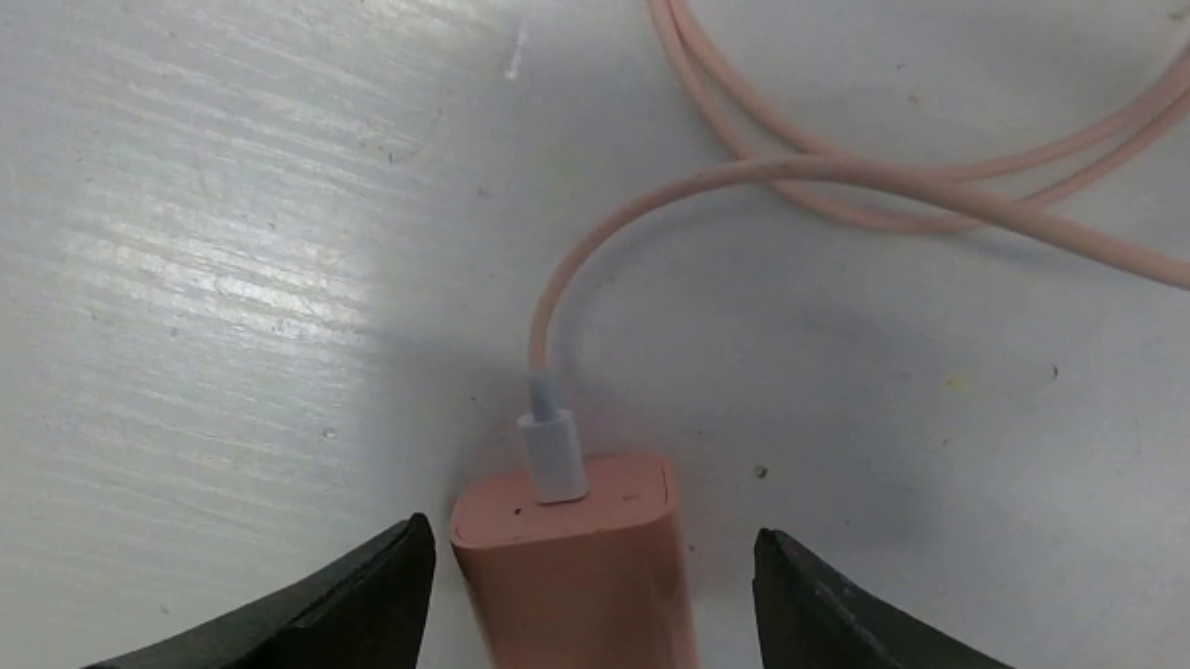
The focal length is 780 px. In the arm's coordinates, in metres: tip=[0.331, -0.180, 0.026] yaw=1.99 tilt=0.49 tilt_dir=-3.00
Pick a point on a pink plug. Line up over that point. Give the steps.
Pink plug: pixel (581, 586)
Going straight down, the gripper lands at: (592, 542)
Error right in the picture ≈ -0.004 m
Error up in the picture ≈ -0.001 m
Picture right, in the arm's axes = (cos(yaw), sin(yaw)) = (cos(1.99), sin(1.99)) = (-0.407, 0.913)
Picture up, in the arm's axes = (-sin(yaw), cos(yaw)) = (-0.913, -0.407)
Move = error right · picture right + error up · picture up = -0.004 · (-0.407, 0.913) + (-0.001) · (-0.913, -0.407) = (0.003, -0.003) m
New position = tip + move = (0.331, -0.180) + (0.003, -0.003) = (0.334, -0.183) m
Length of the move = √(0.003² + (-0.003)²) = 0.004 m
Lined up already (within 0.02 m)? 0.004 < 0.02, so yes
